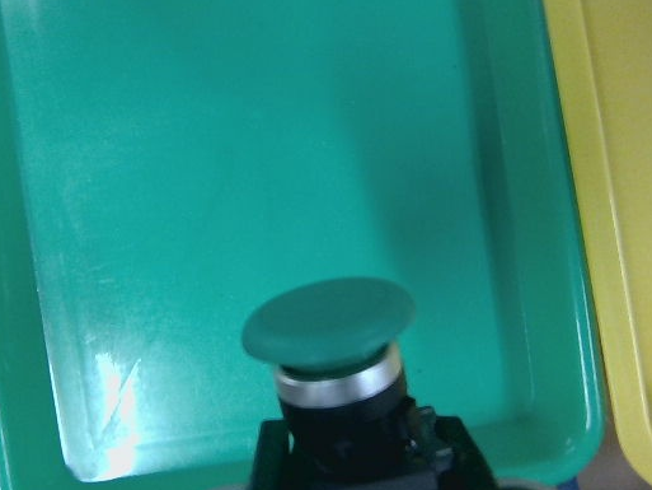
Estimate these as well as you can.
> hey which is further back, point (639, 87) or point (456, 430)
point (639, 87)
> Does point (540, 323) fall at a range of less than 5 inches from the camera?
no
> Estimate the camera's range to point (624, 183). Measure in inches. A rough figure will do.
10 inches
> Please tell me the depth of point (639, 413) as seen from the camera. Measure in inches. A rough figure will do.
9 inches
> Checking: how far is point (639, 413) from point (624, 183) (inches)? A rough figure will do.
4 inches
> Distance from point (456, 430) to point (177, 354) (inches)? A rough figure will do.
6 inches
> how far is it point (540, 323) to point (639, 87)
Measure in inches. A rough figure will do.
4 inches
